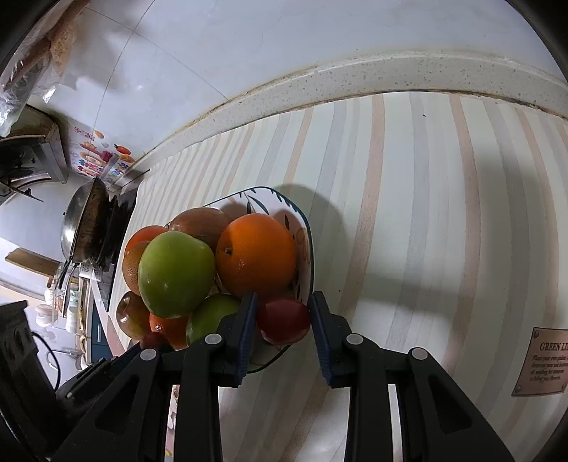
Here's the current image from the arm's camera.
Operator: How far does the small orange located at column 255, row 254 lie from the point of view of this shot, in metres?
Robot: roughly 0.132 metres
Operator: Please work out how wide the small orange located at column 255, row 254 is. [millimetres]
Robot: roughly 55 millimetres
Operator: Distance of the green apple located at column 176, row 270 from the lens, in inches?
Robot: roughly 4.7 inches
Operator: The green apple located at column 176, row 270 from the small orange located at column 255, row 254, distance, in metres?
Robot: roughly 0.049 metres
